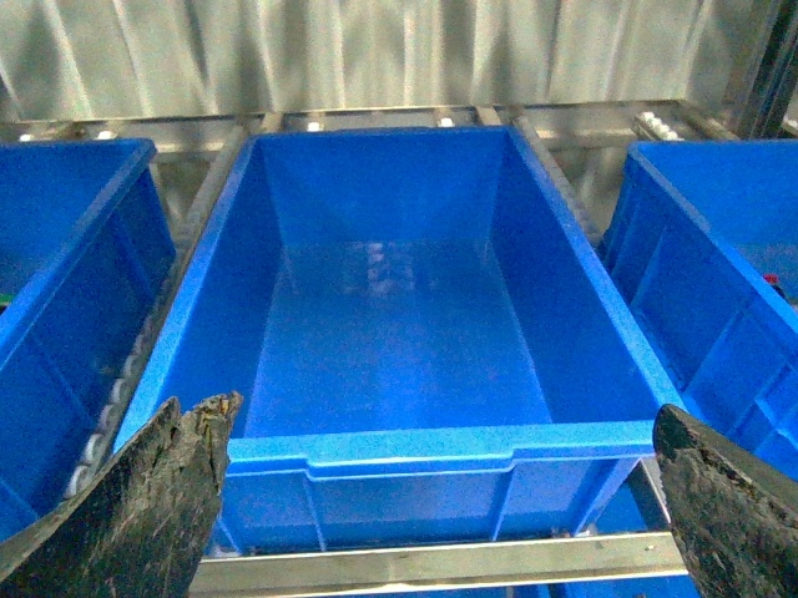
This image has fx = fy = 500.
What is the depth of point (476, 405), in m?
0.533
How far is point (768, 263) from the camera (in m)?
0.703
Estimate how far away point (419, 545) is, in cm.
40.3
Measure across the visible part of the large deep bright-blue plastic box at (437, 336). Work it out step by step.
Actual size ≈ 36.3 cm
Edges: (157, 345), (640, 331)
Apparent size = √((640 − 157)² + (345 − 331)²) = 483 px
